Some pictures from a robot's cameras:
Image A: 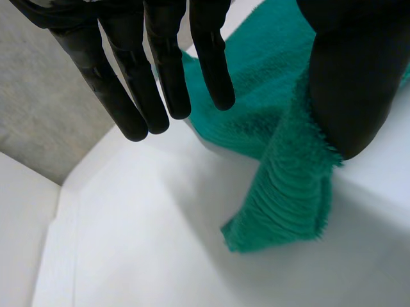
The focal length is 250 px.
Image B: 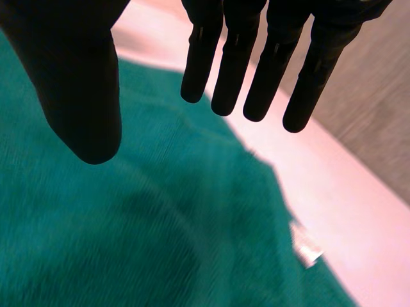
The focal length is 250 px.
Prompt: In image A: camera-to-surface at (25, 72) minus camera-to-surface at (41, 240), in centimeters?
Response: 10.0 centimeters

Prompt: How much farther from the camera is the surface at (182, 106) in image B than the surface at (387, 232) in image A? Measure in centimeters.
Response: 24.6 centimeters

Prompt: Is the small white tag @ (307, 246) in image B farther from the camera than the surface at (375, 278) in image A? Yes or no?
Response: yes

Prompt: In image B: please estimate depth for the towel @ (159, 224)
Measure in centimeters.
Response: 20.9 centimeters

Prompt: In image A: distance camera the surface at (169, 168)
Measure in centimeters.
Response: 27.1 centimeters

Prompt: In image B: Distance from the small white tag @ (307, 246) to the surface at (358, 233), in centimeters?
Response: 13.7 centimeters

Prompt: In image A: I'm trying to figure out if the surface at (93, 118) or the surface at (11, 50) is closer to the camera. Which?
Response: the surface at (11, 50)

